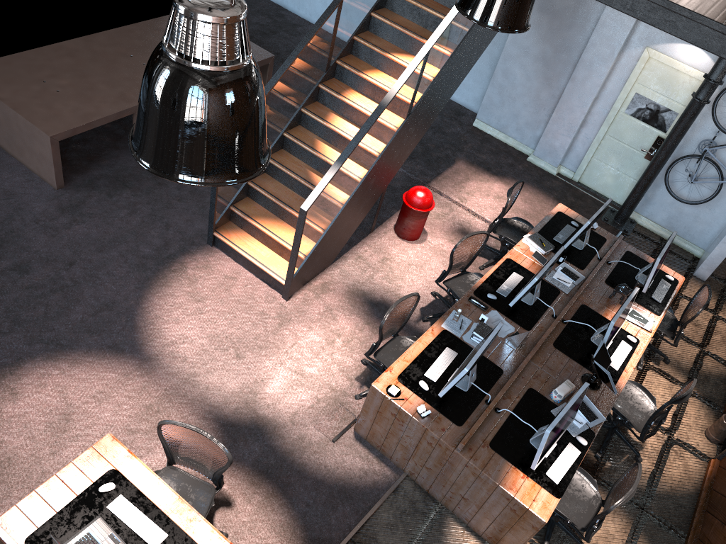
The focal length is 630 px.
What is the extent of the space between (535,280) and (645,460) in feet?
7.36

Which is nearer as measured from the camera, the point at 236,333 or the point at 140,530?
the point at 140,530

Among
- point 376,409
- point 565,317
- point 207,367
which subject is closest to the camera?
point 376,409

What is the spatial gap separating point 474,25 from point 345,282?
10.4 ft

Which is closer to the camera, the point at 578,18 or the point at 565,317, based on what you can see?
the point at 565,317

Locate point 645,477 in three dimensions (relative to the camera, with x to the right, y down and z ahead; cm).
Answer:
(281, 204, 626)

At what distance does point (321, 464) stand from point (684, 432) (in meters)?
4.03

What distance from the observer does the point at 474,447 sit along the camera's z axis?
516 cm

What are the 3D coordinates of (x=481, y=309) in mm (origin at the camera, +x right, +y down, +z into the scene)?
(1199, 376, 6346)

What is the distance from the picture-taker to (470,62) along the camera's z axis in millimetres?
7426

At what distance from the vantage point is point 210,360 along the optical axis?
6053 millimetres

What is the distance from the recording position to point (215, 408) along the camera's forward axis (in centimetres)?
570

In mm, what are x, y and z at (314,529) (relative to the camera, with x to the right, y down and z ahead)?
(-395, 2098, 5120)

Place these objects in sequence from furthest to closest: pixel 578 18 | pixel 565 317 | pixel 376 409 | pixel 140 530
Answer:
1. pixel 578 18
2. pixel 565 317
3. pixel 376 409
4. pixel 140 530

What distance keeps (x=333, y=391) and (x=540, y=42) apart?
20.7ft

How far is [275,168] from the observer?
7109 millimetres

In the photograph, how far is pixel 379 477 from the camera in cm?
558

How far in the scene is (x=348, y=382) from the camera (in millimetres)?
6230

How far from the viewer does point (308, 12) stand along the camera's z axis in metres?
11.9

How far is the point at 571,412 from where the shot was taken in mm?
5115

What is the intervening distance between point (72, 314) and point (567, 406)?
15.1ft

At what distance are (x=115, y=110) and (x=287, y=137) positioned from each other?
6.80 ft
